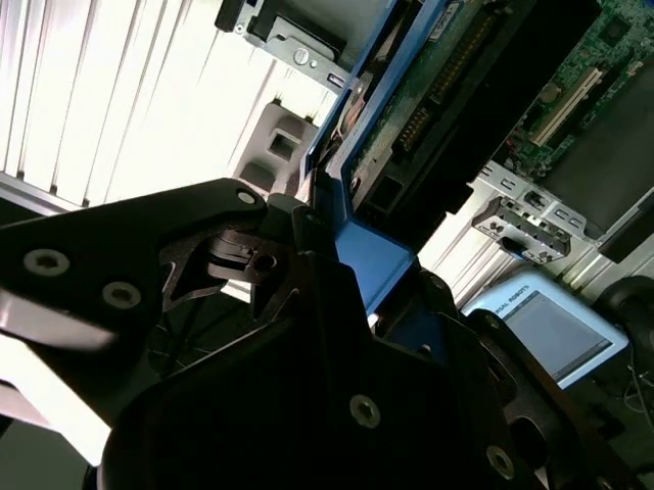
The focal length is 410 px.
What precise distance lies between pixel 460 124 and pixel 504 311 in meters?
0.48

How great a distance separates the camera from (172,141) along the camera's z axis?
1.532 ft

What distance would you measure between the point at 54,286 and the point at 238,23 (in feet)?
0.79

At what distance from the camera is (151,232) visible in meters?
0.08

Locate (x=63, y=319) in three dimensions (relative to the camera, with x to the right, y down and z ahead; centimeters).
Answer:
(-4.0, 1.2, 6.1)

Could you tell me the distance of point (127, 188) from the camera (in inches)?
19.61

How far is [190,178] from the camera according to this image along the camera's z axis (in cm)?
49.0

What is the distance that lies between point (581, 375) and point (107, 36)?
76.7 centimetres

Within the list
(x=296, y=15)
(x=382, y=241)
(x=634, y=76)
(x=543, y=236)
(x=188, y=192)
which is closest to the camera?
(x=188, y=192)

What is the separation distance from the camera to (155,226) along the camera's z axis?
85 millimetres

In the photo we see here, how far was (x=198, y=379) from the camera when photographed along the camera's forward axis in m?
0.07

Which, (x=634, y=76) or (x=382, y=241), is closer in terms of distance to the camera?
(x=382, y=241)

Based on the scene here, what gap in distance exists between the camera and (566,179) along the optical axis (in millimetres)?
420

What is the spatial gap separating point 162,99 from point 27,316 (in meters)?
0.44

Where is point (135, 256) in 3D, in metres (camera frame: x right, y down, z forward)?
(-0.036, 0.003, 0.076)

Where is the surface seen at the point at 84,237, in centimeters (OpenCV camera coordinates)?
(-4.4, -0.1, 7.4)

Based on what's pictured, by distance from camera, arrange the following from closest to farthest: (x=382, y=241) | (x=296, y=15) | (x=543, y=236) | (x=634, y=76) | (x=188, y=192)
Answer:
(x=188, y=192), (x=382, y=241), (x=296, y=15), (x=543, y=236), (x=634, y=76)

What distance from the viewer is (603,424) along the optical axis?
1.95 meters

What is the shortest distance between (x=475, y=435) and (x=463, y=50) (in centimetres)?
9.9

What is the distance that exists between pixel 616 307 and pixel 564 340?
83 mm

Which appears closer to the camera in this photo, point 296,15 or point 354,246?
point 354,246

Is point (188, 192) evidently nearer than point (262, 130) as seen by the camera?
Yes

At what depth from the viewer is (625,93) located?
0.40m
